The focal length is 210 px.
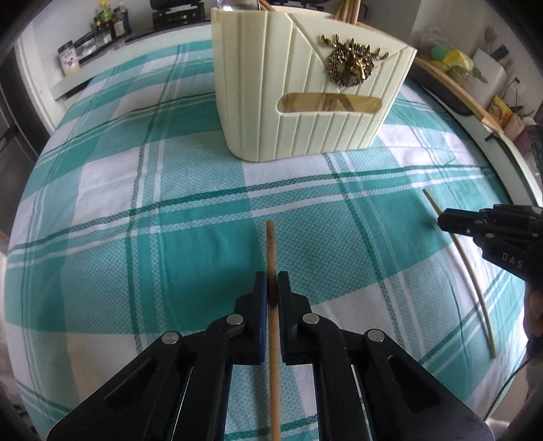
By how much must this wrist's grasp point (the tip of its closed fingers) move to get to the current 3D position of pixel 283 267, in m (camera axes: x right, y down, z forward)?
(0.009, -0.006, 0.007)

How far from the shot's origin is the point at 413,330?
118 millimetres

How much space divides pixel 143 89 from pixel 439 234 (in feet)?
1.477

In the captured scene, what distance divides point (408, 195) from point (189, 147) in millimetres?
221

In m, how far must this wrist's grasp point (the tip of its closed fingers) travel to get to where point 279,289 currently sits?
0.027

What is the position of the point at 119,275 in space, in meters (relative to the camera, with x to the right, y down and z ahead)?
(-0.110, 0.038, 0.122)

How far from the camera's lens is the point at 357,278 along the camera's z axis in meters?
0.136

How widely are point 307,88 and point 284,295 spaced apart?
0.130 metres

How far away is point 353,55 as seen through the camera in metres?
0.096

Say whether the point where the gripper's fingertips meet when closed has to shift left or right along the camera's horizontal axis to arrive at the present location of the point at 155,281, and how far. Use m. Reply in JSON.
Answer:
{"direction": "left", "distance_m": 0.077}

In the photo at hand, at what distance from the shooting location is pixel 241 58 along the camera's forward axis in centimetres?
9.5

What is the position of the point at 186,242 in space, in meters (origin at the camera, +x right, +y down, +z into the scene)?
(-0.059, 0.012, 0.139)

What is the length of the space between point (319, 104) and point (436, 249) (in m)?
0.167

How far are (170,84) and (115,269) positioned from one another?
11.29 inches

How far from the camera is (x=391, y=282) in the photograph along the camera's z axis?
136 mm

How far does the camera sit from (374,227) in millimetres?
156

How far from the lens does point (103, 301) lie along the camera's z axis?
11.0 centimetres

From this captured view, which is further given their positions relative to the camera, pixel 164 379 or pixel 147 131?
pixel 147 131

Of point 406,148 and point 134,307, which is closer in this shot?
point 134,307

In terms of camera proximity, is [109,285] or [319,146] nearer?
[109,285]

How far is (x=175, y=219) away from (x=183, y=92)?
20.9 centimetres

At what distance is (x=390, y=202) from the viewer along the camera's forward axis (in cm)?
17.1

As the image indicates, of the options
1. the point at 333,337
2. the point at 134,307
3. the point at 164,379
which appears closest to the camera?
the point at 164,379

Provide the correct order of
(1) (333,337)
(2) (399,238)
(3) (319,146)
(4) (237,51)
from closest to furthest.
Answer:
1. (1) (333,337)
2. (4) (237,51)
3. (2) (399,238)
4. (3) (319,146)

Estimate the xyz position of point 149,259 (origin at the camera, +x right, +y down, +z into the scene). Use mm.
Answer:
(-85, 25, 130)

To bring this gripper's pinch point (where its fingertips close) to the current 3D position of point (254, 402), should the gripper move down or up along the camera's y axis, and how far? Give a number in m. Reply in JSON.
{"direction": "down", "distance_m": 0.074}

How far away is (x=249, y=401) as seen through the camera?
0.309 ft
